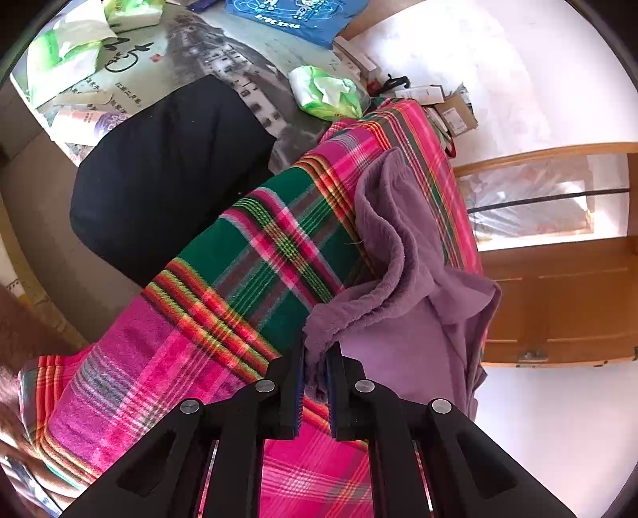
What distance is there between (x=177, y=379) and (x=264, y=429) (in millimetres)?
77

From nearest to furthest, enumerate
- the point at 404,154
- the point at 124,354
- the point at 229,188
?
the point at 124,354 → the point at 229,188 → the point at 404,154

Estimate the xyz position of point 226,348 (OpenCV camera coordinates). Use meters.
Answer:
(-0.055, 0.044, 0.136)

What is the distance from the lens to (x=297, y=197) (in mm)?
177

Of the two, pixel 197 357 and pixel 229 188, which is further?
pixel 229 188

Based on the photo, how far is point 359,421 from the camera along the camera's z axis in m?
0.07

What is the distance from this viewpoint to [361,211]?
204mm

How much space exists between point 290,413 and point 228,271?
0.311ft

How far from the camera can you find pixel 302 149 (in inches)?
13.56

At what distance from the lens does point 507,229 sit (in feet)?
4.87

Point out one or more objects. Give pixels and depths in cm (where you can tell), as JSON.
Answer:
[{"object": "purple garment", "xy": [398, 311]}, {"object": "plaid blanket", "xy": [223, 279], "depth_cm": 13.8}, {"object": "black cloth", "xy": [159, 179], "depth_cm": 18.8}, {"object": "blue bag", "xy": [287, 15]}]

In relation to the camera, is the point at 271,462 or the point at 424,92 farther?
the point at 424,92

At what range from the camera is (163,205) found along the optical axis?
0.641 feet

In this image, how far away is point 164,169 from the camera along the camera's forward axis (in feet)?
0.62

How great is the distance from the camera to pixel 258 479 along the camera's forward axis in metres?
0.05

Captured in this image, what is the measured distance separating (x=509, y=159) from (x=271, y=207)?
4.755 feet

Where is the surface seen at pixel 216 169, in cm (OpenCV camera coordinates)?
(-10.8, -11.1, 22.9)

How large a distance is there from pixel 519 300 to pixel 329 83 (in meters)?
1.58
